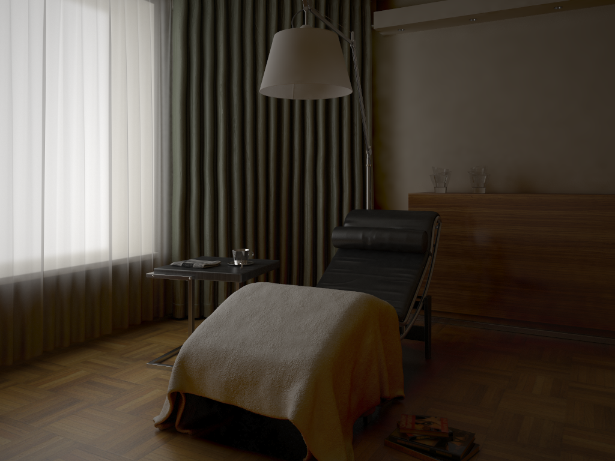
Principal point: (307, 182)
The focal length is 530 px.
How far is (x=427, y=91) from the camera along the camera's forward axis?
4147 mm

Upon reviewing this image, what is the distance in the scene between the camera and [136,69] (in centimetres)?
350

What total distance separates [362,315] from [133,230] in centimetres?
197

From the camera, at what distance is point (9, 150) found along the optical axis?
107 inches

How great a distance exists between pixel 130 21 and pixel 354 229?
1990mm

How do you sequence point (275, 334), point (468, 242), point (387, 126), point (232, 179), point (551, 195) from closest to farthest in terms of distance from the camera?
point (275, 334)
point (551, 195)
point (468, 242)
point (232, 179)
point (387, 126)

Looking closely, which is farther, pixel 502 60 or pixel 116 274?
pixel 502 60

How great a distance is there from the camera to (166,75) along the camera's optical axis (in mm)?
3736

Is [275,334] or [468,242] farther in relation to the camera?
[468,242]

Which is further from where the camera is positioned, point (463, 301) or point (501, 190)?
point (501, 190)

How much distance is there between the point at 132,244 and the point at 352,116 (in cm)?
188

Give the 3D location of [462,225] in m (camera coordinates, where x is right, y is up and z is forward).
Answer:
(1.05, -0.29, 3.59)

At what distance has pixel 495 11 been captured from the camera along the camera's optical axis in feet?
12.1

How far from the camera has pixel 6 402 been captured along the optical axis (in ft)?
7.70

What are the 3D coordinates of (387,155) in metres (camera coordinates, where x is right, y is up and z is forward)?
(0.65, 0.22, 4.30)

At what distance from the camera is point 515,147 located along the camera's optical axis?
384 cm

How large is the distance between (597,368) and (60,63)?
336 centimetres

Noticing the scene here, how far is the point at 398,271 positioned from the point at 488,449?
3.73ft

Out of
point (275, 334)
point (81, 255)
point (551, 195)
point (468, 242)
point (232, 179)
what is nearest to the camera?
point (275, 334)

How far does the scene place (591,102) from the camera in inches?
142

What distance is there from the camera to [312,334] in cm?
193

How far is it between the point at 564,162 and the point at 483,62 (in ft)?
3.06

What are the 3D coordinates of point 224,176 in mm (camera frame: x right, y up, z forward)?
(-592, 43, 3774)
